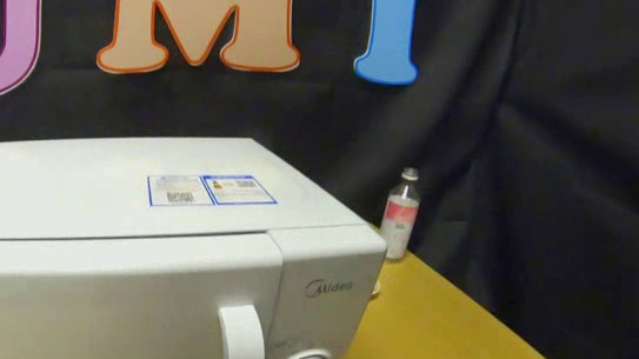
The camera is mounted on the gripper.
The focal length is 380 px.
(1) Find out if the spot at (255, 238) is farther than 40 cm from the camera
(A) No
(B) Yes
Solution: (A) No
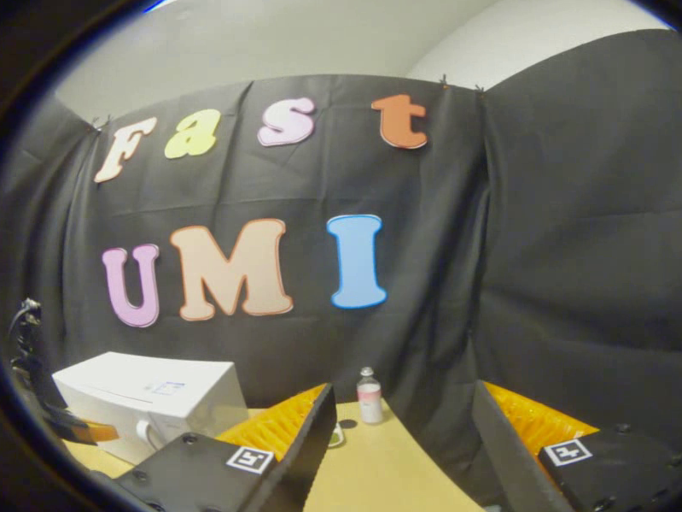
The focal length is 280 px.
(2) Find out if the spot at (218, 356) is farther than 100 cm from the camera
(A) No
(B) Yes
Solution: (A) No
